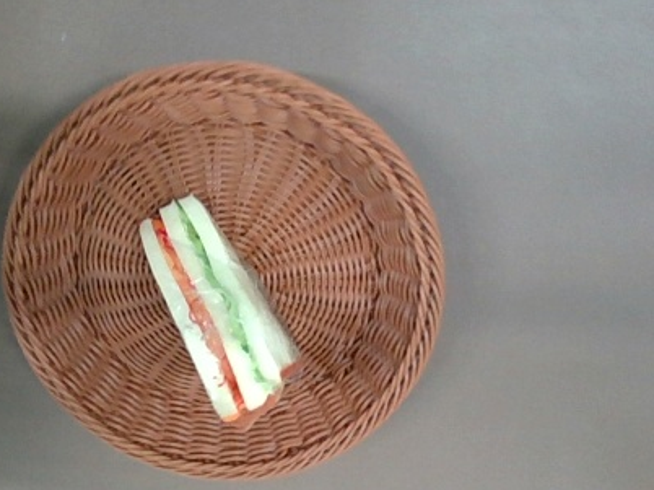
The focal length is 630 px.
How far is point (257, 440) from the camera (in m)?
0.479
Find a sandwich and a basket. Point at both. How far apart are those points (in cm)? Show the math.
Sandwich: pixel (213, 308), depth ≈ 38.3 cm
Basket: pixel (368, 214), depth ≈ 43.0 cm
Gap in the image plane ≈ 12.2 cm
Depth gap = 43.0 − 38.3 = 4.7 cm
Straight-line distance = √(gap in the image plane² + depth gap²) = √(12.2² + 4.7²) = 13.1 cm
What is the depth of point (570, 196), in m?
0.425
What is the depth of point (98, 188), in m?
0.436
